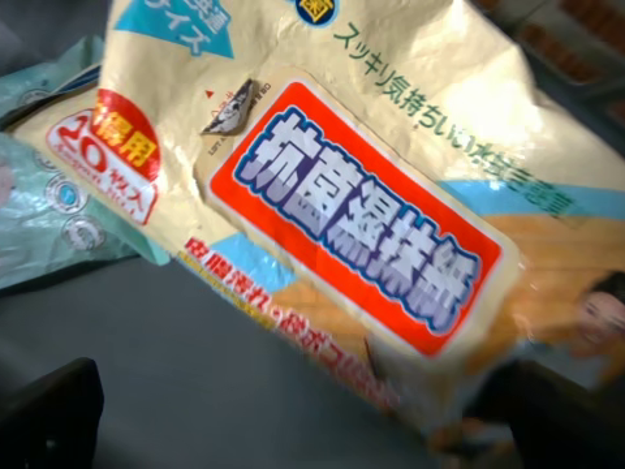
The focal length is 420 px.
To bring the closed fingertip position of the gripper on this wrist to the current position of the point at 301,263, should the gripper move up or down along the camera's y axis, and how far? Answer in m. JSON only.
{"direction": "up", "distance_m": 0.026}

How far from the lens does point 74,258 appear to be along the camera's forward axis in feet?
0.49

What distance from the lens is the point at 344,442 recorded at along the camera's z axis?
0.598ft

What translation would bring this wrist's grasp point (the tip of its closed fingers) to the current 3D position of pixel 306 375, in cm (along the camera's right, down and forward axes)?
(0.1, 2.5, 8.2)

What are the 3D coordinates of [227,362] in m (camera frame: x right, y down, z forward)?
(-0.036, 0.054, 0.178)

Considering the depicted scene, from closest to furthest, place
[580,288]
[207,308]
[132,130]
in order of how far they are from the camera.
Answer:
[132,130] < [580,288] < [207,308]

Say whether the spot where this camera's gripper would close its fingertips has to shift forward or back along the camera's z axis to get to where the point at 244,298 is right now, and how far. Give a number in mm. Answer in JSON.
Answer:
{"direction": "forward", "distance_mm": 29}

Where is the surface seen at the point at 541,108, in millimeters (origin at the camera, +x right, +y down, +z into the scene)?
(69, -38, 129)

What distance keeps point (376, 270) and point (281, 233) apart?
0.03 m

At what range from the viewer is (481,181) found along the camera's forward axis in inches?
5.24

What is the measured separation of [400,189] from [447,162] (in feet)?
0.06

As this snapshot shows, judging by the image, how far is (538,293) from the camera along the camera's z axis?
5.19 inches

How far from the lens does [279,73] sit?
119 mm

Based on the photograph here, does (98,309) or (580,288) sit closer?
(580,288)

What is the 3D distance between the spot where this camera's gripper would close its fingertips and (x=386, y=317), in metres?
0.04

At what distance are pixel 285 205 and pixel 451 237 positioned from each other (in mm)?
53

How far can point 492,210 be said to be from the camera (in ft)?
0.44

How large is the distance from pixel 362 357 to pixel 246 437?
0.09 m

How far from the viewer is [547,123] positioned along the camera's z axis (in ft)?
0.42

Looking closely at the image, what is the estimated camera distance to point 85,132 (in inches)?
4.32

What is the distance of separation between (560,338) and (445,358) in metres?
0.04

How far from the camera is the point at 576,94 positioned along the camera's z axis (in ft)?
0.44

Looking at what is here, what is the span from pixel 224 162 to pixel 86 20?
0.10m

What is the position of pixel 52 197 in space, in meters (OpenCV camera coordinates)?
(-0.089, -0.013, 0.141)

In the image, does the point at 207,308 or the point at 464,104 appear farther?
the point at 207,308

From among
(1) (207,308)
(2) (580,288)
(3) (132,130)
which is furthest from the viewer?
(1) (207,308)

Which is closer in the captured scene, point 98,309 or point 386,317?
point 386,317
